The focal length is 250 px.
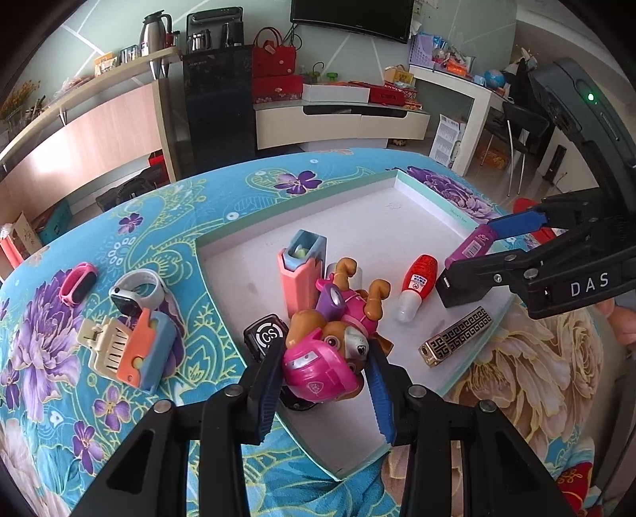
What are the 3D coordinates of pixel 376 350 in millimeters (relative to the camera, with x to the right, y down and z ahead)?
(24, 31, 105)

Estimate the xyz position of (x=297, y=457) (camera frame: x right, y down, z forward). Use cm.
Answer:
(-1.6, 11.6, 13.0)

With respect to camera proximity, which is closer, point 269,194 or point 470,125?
point 269,194

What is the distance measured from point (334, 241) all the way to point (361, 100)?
144.5 centimetres

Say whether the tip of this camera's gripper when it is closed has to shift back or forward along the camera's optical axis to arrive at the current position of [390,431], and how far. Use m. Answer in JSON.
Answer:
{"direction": "back", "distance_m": 0.065}

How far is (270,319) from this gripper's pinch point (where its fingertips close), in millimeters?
49

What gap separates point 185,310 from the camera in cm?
19.5

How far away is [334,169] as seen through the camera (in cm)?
35.1

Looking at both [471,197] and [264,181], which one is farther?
[471,197]

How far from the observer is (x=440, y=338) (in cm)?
17.3

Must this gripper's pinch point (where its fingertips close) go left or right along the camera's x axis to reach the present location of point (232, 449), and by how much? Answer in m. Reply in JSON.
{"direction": "left", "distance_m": 0.024}

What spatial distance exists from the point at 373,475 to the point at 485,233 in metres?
0.199

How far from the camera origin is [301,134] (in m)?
1.171

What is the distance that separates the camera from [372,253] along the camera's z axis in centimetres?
24.6

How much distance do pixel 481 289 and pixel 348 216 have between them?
17.0 centimetres

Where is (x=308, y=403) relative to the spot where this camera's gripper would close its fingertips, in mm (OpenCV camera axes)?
(-9, 46, 15)

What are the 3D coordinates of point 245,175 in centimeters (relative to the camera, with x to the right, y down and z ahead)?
(-11.4, -15.5, 32.4)

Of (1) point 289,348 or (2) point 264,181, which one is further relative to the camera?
(2) point 264,181

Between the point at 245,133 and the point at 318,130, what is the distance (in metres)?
0.424

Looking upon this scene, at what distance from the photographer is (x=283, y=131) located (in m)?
1.111

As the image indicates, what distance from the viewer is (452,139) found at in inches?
51.57

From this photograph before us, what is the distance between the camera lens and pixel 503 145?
1.750 m

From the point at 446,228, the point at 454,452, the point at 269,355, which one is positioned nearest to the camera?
the point at 269,355

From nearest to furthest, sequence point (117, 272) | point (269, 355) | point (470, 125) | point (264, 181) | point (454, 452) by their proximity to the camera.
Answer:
point (269, 355) < point (454, 452) < point (117, 272) < point (264, 181) < point (470, 125)

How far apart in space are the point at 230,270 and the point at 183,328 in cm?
7.1

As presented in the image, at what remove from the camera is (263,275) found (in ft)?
0.722
